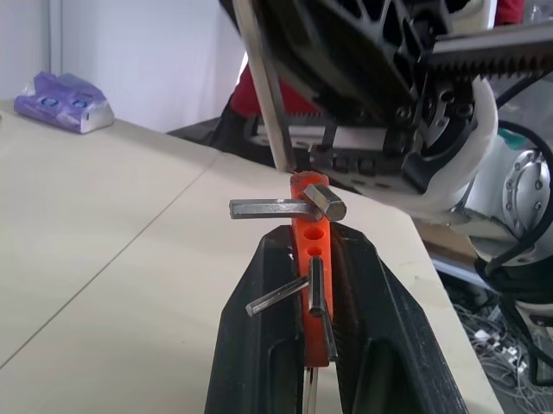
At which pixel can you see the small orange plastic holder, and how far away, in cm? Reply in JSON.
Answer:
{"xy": [302, 246], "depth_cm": 7.5}

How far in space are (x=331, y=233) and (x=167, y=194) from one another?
0.426m

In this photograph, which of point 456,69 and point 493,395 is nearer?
point 456,69

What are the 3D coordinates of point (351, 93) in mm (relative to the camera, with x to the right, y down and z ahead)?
(20, -32, 93)

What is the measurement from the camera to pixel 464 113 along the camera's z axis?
113 millimetres

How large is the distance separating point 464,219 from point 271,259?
0.161 metres

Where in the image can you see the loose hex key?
[263, 86]

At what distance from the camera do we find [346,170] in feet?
0.383

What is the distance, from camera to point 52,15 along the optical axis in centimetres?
80.3

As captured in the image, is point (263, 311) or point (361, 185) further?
point (361, 185)

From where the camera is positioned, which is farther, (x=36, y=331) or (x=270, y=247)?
(x=36, y=331)

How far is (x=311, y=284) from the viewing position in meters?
0.068

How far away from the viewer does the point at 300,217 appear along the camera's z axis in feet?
0.253

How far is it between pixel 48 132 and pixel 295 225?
0.597 m

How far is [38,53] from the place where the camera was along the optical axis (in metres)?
0.817

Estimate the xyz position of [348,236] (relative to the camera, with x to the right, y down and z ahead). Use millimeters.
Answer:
(17, 6, 82)

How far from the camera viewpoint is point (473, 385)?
327mm

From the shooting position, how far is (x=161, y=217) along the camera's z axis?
1.377 ft

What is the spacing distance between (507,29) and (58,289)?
1.088 ft
